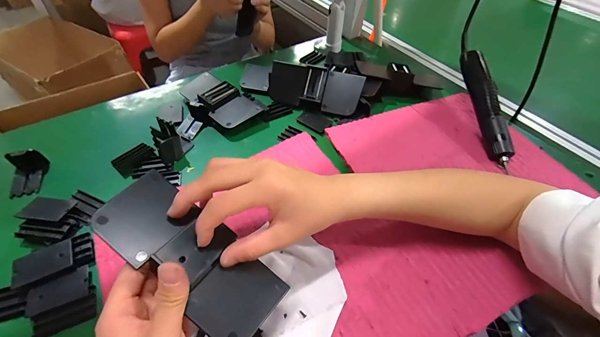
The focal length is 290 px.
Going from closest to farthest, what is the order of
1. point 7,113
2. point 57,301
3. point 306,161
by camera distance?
point 57,301 → point 306,161 → point 7,113

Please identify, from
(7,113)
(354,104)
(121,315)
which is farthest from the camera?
(7,113)

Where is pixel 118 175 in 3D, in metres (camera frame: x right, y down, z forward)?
(-0.258, 0.010, 0.414)

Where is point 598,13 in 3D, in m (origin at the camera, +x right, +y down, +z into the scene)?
(0.859, -0.445, 0.841)

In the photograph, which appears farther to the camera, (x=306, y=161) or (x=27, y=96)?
(x=27, y=96)

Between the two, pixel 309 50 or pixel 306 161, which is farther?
pixel 309 50

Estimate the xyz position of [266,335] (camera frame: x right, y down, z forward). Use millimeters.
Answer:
(-32, 159, 279)

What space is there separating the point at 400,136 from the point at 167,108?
395mm

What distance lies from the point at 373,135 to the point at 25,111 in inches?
51.27

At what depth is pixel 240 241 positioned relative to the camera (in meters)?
0.24

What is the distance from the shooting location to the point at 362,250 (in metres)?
0.34

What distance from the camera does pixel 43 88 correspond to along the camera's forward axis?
110.7 centimetres

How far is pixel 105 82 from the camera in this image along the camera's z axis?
4.034 feet

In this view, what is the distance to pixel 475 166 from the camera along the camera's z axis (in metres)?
0.44

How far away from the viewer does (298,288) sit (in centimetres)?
31.1

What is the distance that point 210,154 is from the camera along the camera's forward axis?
1.475 feet

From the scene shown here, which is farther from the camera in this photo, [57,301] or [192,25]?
[192,25]

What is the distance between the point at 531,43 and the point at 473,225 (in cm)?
105.9

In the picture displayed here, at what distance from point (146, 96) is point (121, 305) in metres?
0.41

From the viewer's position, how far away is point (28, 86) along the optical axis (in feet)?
4.06

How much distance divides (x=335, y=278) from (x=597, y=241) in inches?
8.78

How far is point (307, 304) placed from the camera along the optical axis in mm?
301

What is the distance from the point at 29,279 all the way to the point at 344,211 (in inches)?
13.20
